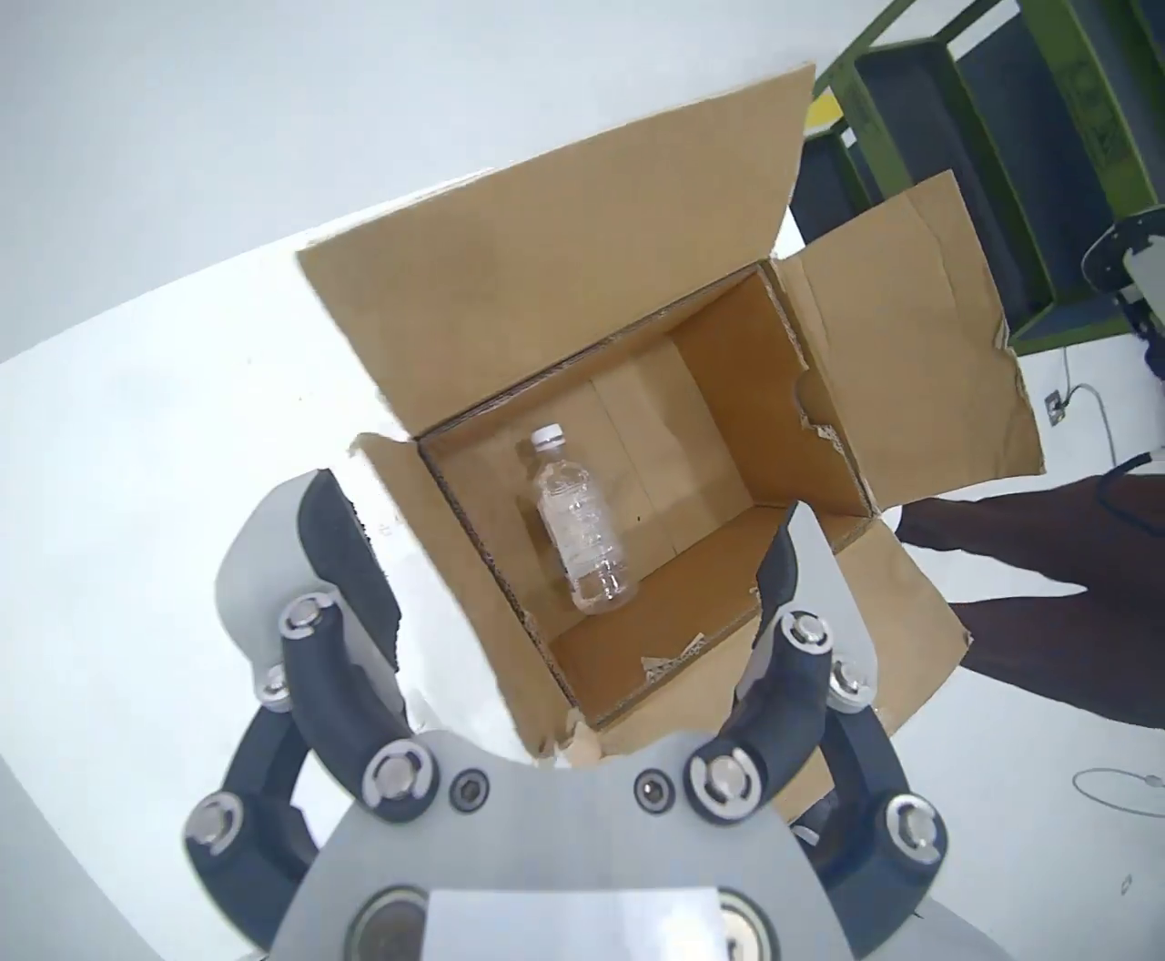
the bottle width (real) (centimeters)	6.2
real length of the bottle (centimeters)	18.4
the bottle or the box in front	box
